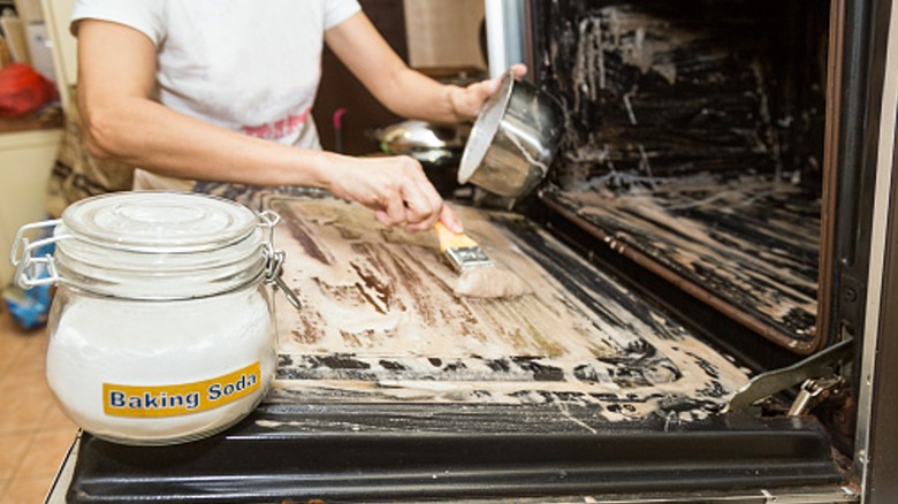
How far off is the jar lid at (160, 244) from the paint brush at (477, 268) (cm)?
35.7
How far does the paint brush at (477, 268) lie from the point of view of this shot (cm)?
97.3
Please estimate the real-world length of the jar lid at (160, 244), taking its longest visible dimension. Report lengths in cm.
11.2
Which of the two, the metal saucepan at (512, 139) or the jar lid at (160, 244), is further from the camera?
metal saucepan
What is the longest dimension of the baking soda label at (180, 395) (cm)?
8.6
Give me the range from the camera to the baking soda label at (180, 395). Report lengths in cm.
66.6
